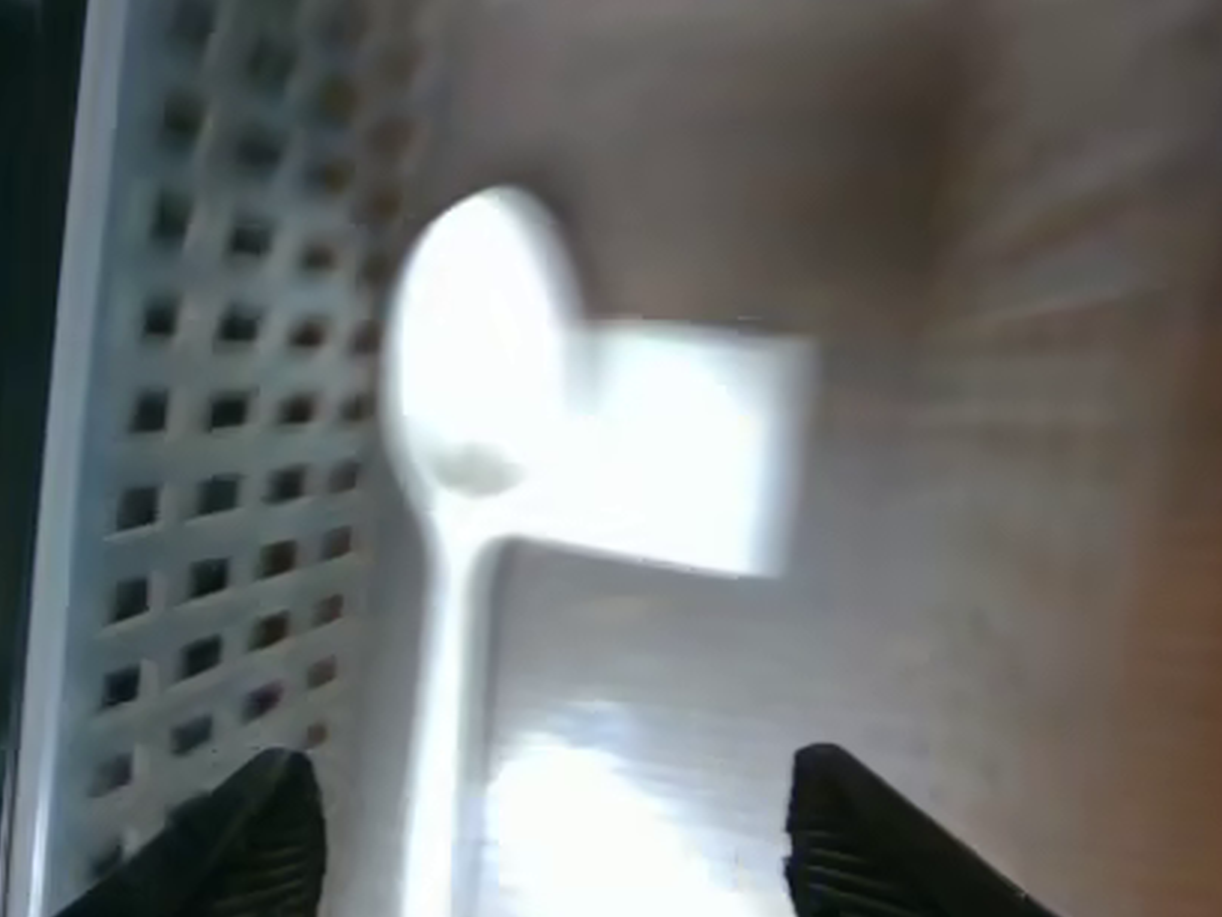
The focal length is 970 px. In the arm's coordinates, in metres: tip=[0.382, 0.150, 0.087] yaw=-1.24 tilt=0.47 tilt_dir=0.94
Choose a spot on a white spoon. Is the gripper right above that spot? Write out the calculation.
White spoon: at (476, 413)
Spot straight below the gripper: (683, 626)
Error right in the image ~ -0.043 m
Error up in the image ~ 0.041 m
Image right, in the arm's axes = (cos(yaw), sin(yaw)) = (cos(-1.24), sin(-1.24)) = (0.325, -0.946)
Image up, in the arm's axes = (-sin(yaw), cos(yaw)) = (0.946, 0.325)
Move = error right * image right + error up * image up = -0.043 * (0.325, -0.946) + 0.041 * (0.946, 0.325) = (0.025, 0.054) m
Target = tip + move = (0.382, 0.150) + (0.025, 0.054) = (0.407, 0.204) m
Length of the move = sqrt(0.025**2 + 0.054**2) = 0.060 m
Lined up (within 0.02 m)? 0.060 >= 0.02, so no
